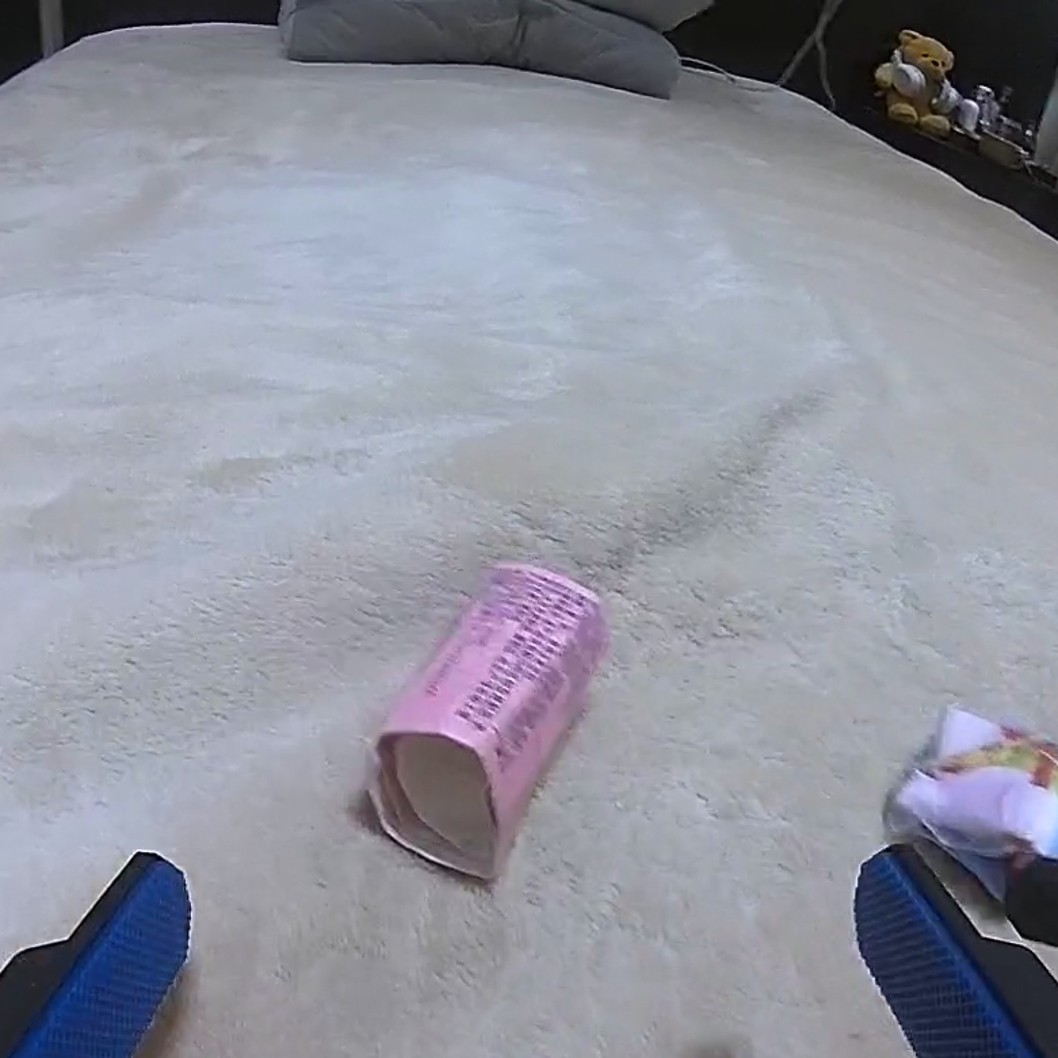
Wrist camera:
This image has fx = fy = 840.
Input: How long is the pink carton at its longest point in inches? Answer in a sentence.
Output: The actual length of the pink carton is close to 2.6 inches.
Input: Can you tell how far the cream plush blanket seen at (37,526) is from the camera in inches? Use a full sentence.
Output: The distance from the camera to the cream plush blanket comes out to 7.8 inches.
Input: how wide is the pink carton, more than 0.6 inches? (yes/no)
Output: yes
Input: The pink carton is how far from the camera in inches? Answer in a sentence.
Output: From where the picture was taken, the pink carton is about 5.6 inches away.
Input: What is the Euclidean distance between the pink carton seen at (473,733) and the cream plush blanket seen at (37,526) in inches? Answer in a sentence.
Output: Measured in 3D, the distance from the pink carton seen at (473,733) to the cream plush blanket seen at (37,526) is 5.7 inches.
